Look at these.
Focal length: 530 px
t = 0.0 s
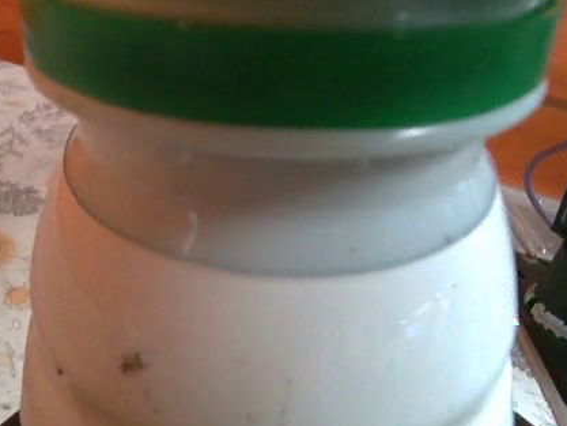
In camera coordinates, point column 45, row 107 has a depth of 54.8 centimetres.
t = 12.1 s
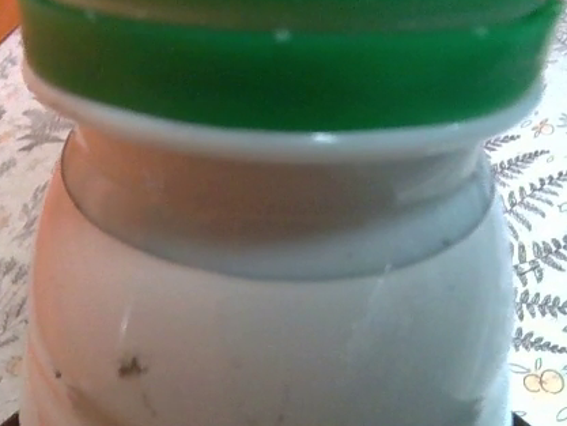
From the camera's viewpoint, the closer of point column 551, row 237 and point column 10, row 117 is point column 551, row 237.
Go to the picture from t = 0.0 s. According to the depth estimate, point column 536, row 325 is 42.7 centimetres from the camera.
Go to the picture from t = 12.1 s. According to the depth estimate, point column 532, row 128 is 28.6 centimetres from the camera.
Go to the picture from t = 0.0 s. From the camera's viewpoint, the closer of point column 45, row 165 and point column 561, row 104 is point column 45, row 165.
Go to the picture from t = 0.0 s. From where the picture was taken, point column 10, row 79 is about 58.2 centimetres away.
